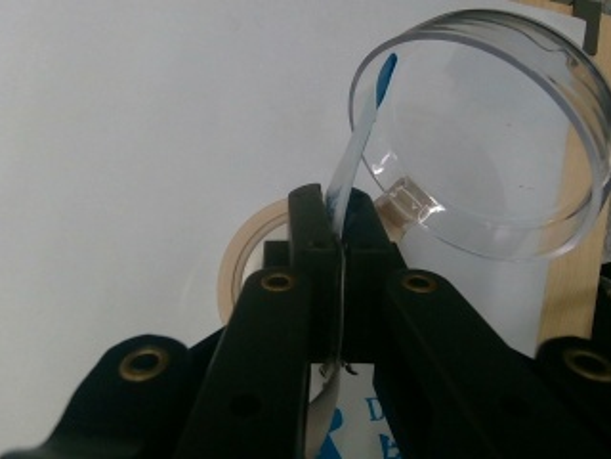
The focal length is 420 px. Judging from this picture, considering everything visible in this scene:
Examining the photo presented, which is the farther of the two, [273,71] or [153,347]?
[273,71]

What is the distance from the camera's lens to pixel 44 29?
289mm

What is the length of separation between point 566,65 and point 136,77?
0.269 m

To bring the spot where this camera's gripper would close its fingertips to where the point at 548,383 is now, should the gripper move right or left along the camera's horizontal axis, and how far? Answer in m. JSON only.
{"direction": "right", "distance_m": 0.033}

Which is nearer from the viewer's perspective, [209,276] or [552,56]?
[552,56]

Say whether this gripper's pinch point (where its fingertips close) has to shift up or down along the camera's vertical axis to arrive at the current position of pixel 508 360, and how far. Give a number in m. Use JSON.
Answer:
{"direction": "down", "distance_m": 0.023}

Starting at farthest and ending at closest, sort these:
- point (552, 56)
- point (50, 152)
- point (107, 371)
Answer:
point (50, 152) → point (552, 56) → point (107, 371)

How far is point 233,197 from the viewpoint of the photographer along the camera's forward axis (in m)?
0.272

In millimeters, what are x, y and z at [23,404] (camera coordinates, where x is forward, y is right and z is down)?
(245, -170, 106)

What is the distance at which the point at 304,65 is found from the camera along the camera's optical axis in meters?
0.290

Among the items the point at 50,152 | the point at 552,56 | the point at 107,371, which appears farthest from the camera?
the point at 50,152

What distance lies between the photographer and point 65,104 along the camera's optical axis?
11.01 inches

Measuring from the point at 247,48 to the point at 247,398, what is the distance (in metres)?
0.283

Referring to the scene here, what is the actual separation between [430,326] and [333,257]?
27 mm

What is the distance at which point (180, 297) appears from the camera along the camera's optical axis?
0.851ft

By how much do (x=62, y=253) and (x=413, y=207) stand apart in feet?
0.732

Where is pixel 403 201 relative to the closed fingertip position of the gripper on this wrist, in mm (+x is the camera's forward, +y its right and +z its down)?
(54, 35, -6)

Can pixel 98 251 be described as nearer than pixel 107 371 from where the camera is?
No

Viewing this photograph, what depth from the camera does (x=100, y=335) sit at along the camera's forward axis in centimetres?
25.4

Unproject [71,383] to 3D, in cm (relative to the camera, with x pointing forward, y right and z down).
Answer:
(24.8, -14.3, 9.4)

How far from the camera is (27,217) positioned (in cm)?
26.5

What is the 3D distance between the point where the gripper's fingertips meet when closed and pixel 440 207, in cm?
7.0

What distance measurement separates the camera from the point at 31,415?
0.800 ft

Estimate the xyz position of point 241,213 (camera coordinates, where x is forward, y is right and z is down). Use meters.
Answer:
(0.270, -0.042, -0.011)

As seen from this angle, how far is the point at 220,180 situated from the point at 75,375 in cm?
15.0

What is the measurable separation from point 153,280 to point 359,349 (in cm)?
20.4

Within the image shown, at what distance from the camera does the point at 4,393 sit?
24.6 cm
